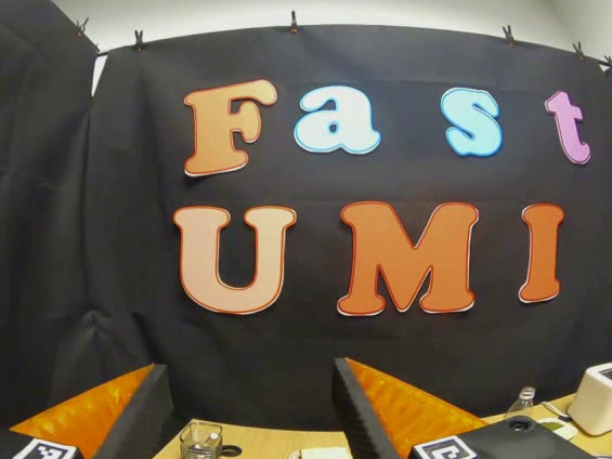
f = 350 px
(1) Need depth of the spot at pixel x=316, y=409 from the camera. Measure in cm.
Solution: The depth is 82.4 centimeters.
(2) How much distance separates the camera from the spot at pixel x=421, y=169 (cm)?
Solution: 88.1 centimeters.
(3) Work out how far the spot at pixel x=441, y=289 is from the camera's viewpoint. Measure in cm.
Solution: About 84.3 centimeters.
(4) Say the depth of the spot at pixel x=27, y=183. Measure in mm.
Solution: Approximately 614 millimeters.
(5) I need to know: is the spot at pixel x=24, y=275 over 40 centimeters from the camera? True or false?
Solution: true
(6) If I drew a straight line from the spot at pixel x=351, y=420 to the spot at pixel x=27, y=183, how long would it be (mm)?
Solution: approx 858 millimeters
